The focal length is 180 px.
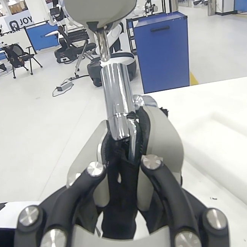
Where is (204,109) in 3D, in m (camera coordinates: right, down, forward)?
(0.259, -0.045, 0.575)

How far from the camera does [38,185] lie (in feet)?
4.85

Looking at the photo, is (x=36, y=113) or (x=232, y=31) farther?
(x=232, y=31)

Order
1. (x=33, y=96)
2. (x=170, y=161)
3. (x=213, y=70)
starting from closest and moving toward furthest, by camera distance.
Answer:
(x=170, y=161) < (x=213, y=70) < (x=33, y=96)

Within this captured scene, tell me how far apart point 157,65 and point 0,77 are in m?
5.05

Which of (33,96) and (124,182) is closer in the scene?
(124,182)

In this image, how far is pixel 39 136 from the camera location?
82.81 inches

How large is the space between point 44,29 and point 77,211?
22.097ft

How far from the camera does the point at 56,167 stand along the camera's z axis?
160.9 centimetres

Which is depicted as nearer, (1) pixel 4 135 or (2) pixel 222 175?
(2) pixel 222 175

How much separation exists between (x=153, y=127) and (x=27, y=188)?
1.68 metres

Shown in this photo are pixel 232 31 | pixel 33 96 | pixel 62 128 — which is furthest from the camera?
pixel 232 31

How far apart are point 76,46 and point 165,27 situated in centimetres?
353.4

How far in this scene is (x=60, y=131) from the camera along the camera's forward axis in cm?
209.3

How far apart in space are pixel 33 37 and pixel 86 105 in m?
4.60

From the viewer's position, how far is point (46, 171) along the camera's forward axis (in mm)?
1591

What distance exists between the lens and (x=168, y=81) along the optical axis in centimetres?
165.4

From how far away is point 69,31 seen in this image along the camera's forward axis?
441.0cm

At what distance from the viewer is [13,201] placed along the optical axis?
1.39 m

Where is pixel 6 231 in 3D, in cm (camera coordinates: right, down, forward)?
(-44.7, 42.0, 66.6)

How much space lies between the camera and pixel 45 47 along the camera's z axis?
580.5 centimetres

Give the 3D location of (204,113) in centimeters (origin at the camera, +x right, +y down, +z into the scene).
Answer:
(22.1, -2.5, 49.3)

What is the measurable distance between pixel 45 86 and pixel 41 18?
371.4cm
